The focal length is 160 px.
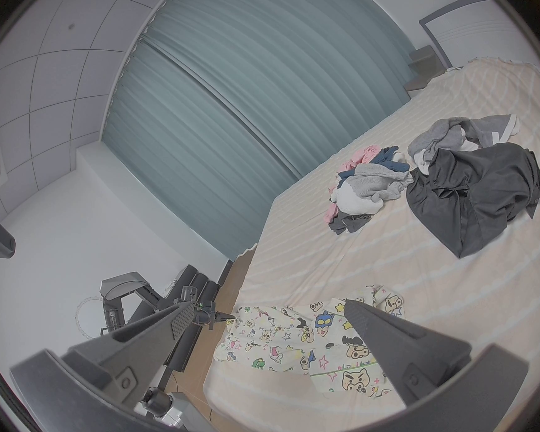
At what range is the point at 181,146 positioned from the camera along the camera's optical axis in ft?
5.186

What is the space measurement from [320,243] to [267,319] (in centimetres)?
32.5

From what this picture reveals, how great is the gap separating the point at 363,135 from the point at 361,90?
516 millimetres

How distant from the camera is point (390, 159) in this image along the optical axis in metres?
0.469

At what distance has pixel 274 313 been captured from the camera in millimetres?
449

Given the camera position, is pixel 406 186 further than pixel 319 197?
No

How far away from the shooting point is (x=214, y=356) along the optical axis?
1.421ft

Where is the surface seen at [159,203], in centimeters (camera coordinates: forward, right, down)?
(199.9, -156.2, -19.0)

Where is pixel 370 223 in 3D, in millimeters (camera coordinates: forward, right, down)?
(456, 313, 22)

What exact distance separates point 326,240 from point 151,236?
6.881ft

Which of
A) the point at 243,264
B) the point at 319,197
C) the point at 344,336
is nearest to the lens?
the point at 344,336

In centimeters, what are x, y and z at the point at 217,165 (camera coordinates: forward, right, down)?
(167.4, -57.0, -55.4)

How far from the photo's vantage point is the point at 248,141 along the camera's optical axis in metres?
1.485

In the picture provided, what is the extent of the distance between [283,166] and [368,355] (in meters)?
1.557

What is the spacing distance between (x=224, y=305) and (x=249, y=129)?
1.909 metres

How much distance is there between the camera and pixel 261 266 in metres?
0.789

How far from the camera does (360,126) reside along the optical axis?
1237mm

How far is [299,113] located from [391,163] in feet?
3.630

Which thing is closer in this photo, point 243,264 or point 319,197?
point 319,197

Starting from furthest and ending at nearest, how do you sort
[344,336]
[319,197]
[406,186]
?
[319,197], [406,186], [344,336]

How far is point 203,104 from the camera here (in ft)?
4.328

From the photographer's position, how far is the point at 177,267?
1839 millimetres

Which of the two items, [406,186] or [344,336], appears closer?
[344,336]
